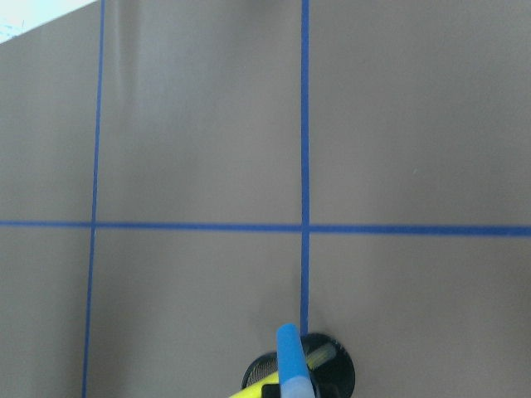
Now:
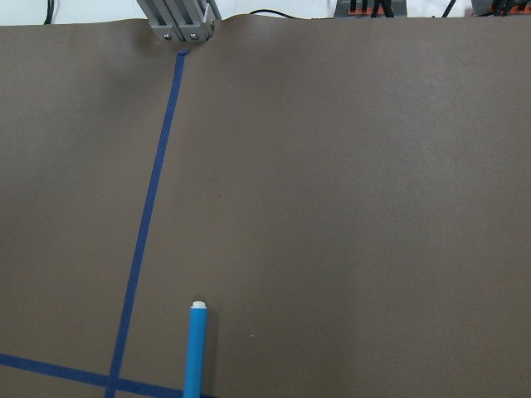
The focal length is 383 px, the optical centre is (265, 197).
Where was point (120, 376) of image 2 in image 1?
[311, 223]
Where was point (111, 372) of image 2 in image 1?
[303, 221]
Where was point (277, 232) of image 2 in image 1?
[424, 80]
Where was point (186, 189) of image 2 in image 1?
[332, 66]
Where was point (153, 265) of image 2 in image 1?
[317, 135]
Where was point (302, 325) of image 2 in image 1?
[461, 153]
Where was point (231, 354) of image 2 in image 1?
[398, 189]
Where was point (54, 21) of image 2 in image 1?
out of view
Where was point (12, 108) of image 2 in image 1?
[178, 43]
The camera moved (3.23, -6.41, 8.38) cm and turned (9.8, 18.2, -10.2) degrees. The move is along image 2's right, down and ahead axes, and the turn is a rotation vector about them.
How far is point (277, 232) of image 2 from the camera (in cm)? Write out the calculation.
Same point in image 1: (424, 80)
Lens distortion: small
With the camera's turn undone = (424, 80) rotated by (-9.8, -18.2, 10.2) degrees = (302, 171)
Disparity in y = 171 - 232 = -61 px
Pixels from centre = 171 - 197 = -26 px
Depth = (focal length * move down - pixels from centre * move ahead) / disparity = (383 * (-6.41) - (-26) * 8.38) / (-61) = (-2455.03 - (-217.88)) / (-61) = -2237.15 / (-61) = 36.7 cm
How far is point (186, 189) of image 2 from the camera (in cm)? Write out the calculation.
Same point in image 1: (332, 66)
Lens distortion: small
With the camera's turn undone = (332, 66) rotated by (-9.8, -18.2, 10.2) degrees = (225, 140)
Disparity in y = 140 - 189 = -49 px
Pixels from centre = 140 - 197 = -57 px
Depth = (focal length * move down - pixels from centre * move ahead) / disparity = (383 * (-6.41) - (-57) * 8.38) / (-49) = (-2455.03 - (-477.66)) / (-49) = -1977.37 / (-49) = 40.4 cm
